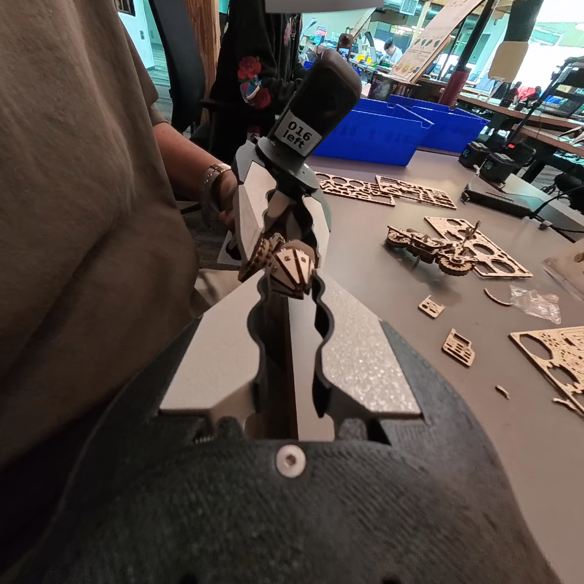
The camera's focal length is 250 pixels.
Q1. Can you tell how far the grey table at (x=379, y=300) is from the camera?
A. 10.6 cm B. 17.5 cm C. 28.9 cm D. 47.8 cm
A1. C. 28.9 cm

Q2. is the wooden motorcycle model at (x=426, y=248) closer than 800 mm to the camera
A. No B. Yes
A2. B. Yes

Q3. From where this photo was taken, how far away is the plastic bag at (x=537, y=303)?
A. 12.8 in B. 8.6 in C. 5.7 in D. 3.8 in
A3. A. 12.8 in

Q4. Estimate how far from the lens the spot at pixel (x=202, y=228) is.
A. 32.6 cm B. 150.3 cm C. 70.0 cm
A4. B. 150.3 cm

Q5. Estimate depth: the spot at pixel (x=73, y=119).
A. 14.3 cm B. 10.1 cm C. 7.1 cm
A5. A. 14.3 cm

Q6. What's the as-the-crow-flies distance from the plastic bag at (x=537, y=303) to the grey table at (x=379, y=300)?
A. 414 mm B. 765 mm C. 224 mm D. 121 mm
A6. C. 224 mm

